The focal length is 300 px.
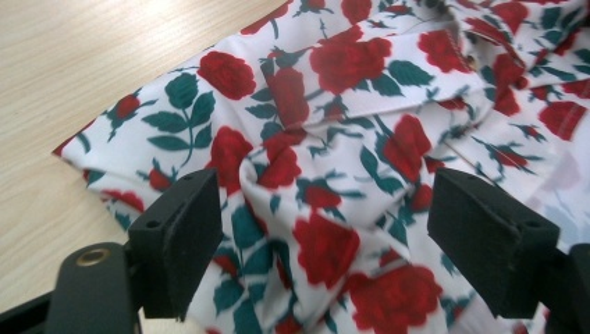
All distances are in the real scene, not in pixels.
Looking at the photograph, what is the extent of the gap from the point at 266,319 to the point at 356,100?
0.11 meters

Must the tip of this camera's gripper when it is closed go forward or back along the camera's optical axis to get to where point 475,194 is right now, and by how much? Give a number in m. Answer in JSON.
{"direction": "back", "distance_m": 0.034}

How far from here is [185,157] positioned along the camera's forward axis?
0.441ft

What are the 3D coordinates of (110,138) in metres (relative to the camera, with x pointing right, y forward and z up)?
(-0.083, 0.135, 0.013)

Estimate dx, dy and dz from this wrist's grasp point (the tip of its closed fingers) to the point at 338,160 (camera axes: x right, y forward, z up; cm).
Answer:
(1.1, 2.7, 1.1)

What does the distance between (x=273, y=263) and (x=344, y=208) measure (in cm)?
3.9

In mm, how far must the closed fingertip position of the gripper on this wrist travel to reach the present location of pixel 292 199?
19

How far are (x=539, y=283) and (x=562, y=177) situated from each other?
0.453 feet

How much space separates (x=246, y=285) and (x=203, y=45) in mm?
158

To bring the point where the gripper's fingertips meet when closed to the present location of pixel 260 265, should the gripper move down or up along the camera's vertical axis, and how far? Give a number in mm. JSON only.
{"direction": "down", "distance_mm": 34}

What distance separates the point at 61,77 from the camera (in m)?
0.19

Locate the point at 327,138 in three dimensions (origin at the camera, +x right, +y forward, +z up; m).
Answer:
(0.016, 0.146, 0.014)

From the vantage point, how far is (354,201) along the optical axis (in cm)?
13.4

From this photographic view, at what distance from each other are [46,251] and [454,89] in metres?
0.22

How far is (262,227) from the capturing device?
13.0 centimetres

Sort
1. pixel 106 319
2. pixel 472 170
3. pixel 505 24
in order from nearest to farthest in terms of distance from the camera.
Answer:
pixel 106 319 → pixel 472 170 → pixel 505 24

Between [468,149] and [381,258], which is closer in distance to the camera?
[381,258]

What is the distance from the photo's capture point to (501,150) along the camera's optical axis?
16.9cm

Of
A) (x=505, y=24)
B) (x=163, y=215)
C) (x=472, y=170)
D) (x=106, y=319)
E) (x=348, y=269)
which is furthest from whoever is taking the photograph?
(x=505, y=24)

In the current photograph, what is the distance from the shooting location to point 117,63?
0.637ft

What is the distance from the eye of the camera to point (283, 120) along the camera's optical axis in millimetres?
154

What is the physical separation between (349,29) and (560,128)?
5.42 inches

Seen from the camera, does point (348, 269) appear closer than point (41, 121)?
Yes

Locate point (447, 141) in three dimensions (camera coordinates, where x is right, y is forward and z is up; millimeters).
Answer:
(85, 169, 15)

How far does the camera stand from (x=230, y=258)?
0.425 ft

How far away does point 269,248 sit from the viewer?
0.13 meters

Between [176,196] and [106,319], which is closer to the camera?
[106,319]
